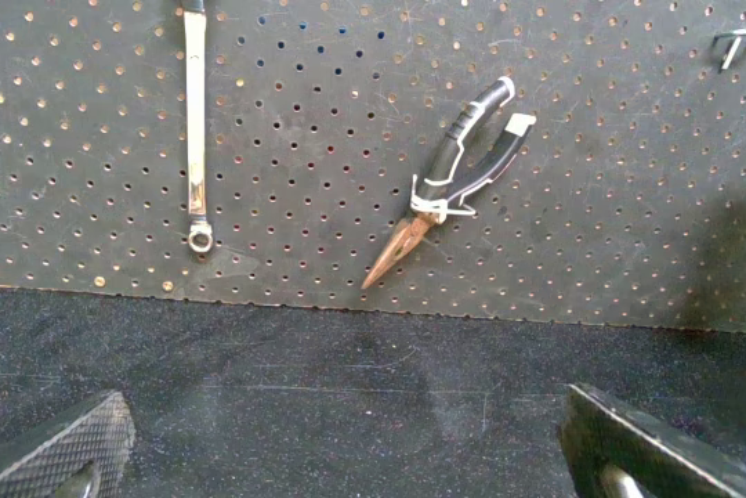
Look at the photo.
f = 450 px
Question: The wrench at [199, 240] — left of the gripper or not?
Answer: yes

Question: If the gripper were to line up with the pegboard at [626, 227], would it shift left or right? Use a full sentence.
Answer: To line up with the pegboard at [626, 227], the gripper must shift right.

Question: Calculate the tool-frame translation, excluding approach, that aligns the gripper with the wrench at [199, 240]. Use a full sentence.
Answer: To center the wrench at [199, 240] on the tool axis, the gripper moves 11.1 centimetres to the left and 7.2 centimetres down.

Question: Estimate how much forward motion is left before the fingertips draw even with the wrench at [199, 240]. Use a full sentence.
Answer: In the gripper's forward direction, the gap from the tips to the wrench at [199, 240] measures 24.1 centimetres.

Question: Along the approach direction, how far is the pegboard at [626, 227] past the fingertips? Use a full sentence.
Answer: The fingertips would draw level with the pegboard at [626, 227] after a forward move of 26.8 centimetres.

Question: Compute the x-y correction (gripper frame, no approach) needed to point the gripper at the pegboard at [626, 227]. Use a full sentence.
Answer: To center the pegboard at [626, 227] on the tool axis, the gripper moves 23.1 centimetres to the right and 6.9 centimetres down.

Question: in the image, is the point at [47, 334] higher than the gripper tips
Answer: Yes.

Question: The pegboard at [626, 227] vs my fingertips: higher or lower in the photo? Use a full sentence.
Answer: In the photo, the pegboard at [626, 227] appears higher than the fingertips.

